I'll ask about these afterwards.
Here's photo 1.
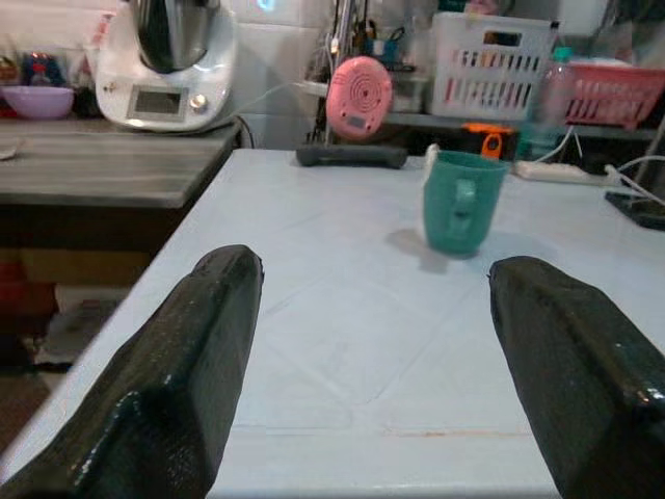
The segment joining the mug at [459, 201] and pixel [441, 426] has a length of 21.4 centimetres.
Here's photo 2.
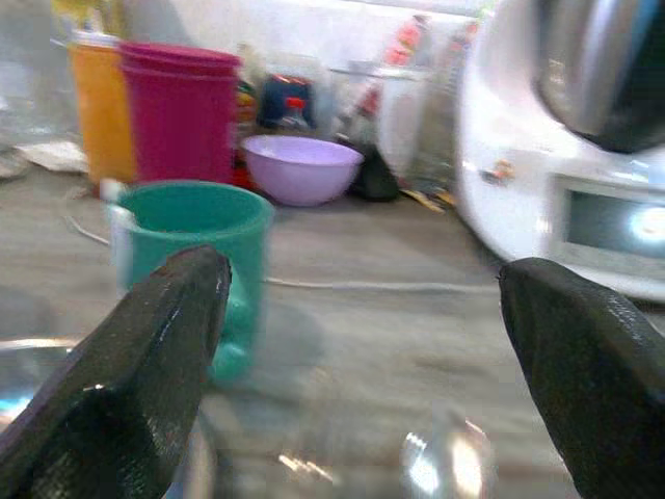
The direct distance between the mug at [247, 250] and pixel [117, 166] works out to 31.7 centimetres.
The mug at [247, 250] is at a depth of 19.6 centimetres.
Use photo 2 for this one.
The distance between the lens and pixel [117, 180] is 44.5 centimetres.
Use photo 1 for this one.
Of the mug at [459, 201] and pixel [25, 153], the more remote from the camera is pixel [25, 153].
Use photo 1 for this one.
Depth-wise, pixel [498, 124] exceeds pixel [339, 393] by 62.1 centimetres.
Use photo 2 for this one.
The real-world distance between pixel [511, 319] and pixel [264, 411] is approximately 15.0 centimetres.
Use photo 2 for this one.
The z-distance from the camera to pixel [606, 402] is 6.5 centimetres.
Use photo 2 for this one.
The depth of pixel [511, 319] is 9.7 centimetres.
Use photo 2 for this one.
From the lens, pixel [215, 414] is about 20.4 centimetres away.
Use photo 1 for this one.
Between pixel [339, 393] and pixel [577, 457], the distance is 18.4 centimetres.
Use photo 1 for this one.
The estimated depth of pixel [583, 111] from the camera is 86.1 centimetres.
